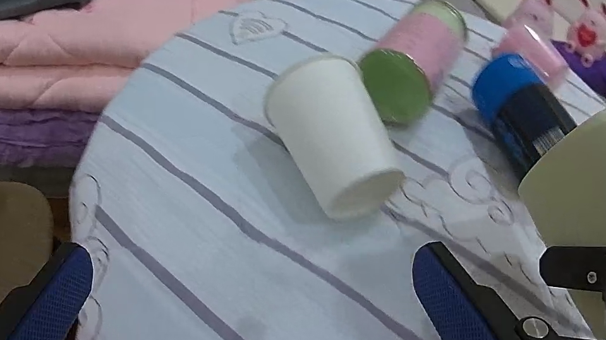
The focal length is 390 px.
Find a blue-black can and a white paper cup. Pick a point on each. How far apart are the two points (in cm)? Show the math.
Blue-black can: at (527, 121), depth ≈ 23.0 cm
White paper cup: at (320, 107), depth ≈ 22.5 cm
Offset across the image ≈ 16.0 cm
Depth offset = 23.0 - 22.5 = 0.5 cm
Distance = √(offset across the image² + depth offset²) = √(16.0² + 0.5²) = 16.0 cm
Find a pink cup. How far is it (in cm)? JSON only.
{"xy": [523, 41], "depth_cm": 31.0}
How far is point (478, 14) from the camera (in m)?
1.077
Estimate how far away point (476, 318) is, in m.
0.070
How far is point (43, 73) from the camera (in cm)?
77.1
